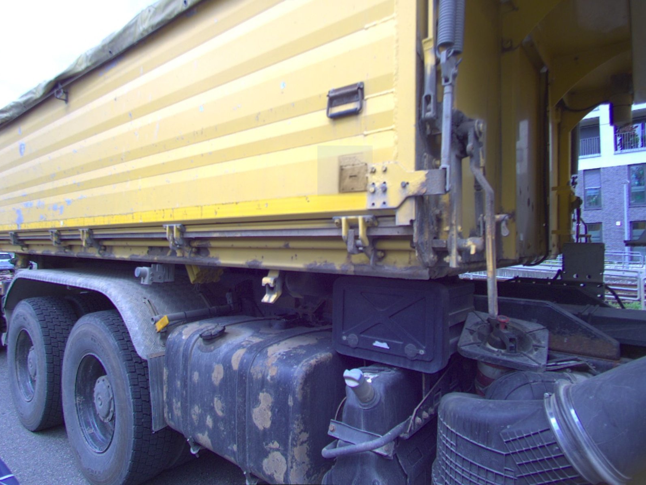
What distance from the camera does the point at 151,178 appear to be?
5.33 ft

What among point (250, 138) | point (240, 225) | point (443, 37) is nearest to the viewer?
point (443, 37)

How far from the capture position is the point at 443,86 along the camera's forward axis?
3.45ft

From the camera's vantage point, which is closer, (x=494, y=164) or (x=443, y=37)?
(x=443, y=37)

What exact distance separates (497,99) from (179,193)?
1375 millimetres

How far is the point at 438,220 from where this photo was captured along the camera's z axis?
1035 mm

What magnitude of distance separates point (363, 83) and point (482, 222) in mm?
498

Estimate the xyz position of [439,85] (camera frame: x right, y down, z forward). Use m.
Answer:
(0.31, -0.41, 1.11)

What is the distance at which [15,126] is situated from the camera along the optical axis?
3.07m

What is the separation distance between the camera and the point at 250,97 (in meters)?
1.45

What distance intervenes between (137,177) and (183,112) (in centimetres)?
35

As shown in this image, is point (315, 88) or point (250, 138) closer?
point (315, 88)

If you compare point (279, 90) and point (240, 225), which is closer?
point (279, 90)

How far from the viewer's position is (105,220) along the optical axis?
2.24m

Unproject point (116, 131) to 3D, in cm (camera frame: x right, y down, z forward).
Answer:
(-98, -51, 184)

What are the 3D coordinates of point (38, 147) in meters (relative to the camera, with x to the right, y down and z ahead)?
(-2.05, -0.66, 2.75)

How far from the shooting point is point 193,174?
6.11 feet

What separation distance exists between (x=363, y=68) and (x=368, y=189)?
0.55 meters

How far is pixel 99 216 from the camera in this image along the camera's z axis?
7.36ft

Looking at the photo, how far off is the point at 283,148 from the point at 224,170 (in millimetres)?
312

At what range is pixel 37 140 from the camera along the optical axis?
8.99 ft

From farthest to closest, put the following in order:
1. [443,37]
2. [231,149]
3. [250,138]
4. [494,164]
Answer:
[231,149]
[250,138]
[494,164]
[443,37]

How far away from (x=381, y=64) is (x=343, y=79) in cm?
14
